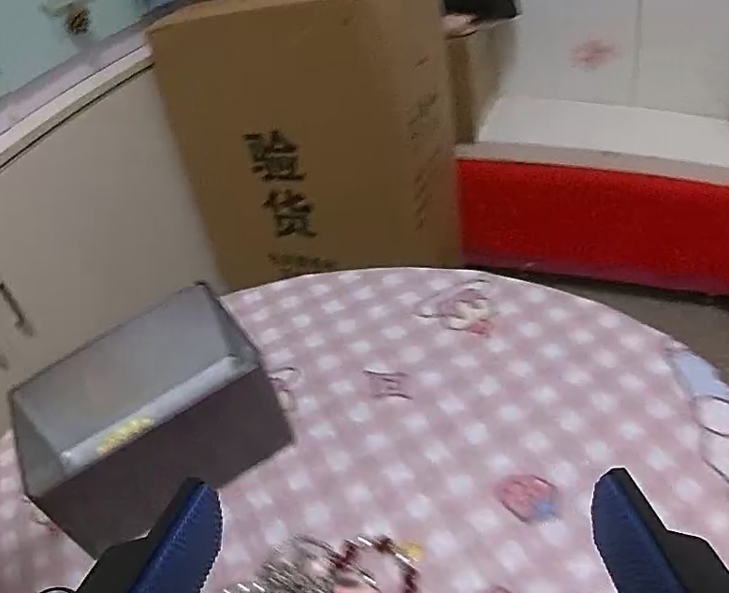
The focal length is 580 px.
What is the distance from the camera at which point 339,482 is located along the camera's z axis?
0.983 ft

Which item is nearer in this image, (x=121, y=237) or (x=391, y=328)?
(x=391, y=328)

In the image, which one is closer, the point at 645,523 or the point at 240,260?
the point at 645,523

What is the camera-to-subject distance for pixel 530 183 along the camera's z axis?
1.247m

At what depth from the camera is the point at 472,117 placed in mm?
1248

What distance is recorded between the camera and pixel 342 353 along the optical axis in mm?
376

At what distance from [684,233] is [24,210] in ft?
4.279

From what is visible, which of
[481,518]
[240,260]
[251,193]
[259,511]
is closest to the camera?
[481,518]

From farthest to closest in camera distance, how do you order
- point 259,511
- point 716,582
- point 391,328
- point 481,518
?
point 391,328 > point 259,511 > point 481,518 > point 716,582

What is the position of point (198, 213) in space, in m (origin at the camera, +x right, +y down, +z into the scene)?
(-0.345, -0.176, 1.165)

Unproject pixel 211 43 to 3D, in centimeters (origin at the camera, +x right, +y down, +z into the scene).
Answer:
(-25.7, -42.1, 87.4)

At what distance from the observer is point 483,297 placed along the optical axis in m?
0.394

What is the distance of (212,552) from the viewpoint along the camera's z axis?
11.0 centimetres

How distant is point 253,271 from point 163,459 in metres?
0.957

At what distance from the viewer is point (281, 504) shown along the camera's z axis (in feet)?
0.967

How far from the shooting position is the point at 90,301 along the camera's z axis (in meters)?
0.924

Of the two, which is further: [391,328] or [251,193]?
[251,193]

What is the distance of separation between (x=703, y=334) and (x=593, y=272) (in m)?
0.317

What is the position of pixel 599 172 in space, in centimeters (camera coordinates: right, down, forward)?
(51.5, -28.1, 118.8)

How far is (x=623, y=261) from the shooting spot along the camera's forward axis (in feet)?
4.195

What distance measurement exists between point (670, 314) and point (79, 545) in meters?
1.382

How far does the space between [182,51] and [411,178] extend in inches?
18.09

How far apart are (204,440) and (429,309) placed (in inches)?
7.09
